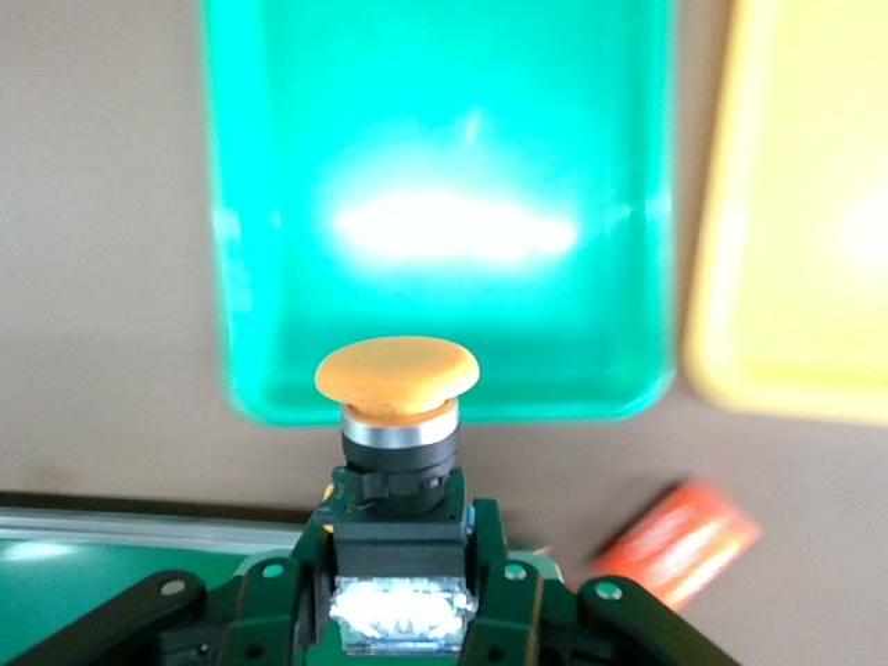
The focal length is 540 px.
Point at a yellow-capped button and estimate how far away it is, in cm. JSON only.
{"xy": [398, 378], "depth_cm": 13.0}
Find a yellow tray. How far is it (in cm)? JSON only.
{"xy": [787, 326], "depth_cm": 32.0}
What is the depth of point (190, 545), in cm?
27.4
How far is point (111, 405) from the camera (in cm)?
33.6
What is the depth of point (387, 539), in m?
0.128
